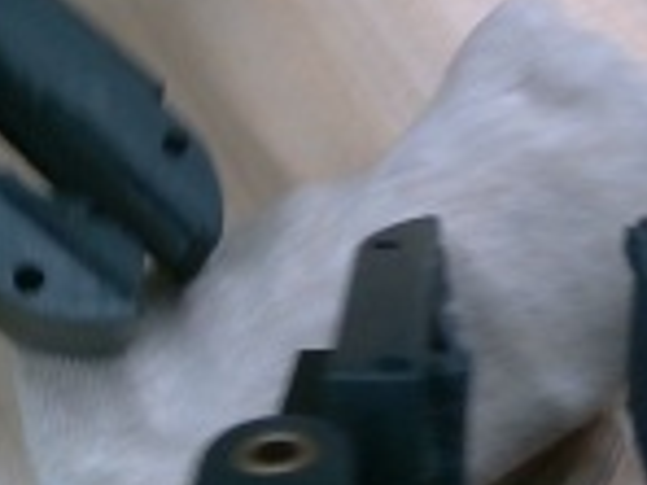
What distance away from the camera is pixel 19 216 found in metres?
0.104

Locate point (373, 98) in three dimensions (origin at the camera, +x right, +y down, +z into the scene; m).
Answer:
(0.009, -0.025, 0.167)

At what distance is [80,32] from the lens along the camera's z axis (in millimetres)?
111

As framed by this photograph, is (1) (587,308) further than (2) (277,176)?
No

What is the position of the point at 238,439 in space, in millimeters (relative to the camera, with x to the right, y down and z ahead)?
(-6, 14, 68)

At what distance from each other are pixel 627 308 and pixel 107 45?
6.5cm

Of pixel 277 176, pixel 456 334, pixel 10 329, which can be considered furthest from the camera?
pixel 277 176

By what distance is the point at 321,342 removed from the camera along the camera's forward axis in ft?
0.313

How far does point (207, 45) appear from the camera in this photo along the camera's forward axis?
18.0 cm

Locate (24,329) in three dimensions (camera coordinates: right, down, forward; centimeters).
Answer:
(-3.2, 0.9, 10.8)

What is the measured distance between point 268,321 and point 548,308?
0.029 meters

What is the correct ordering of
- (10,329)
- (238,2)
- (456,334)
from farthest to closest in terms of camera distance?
(238,2) → (10,329) → (456,334)

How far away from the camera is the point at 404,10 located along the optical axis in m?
0.176

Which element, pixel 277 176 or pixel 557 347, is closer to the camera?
pixel 557 347

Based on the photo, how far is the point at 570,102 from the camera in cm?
9.3

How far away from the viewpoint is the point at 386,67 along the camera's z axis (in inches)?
6.70

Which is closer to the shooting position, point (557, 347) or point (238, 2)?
point (557, 347)

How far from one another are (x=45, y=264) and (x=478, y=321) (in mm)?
46

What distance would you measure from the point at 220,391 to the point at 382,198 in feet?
0.084

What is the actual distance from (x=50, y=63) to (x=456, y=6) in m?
0.088

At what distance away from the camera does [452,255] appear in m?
0.093

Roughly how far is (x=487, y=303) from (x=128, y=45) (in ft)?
0.376

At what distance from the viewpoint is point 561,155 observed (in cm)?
9.1
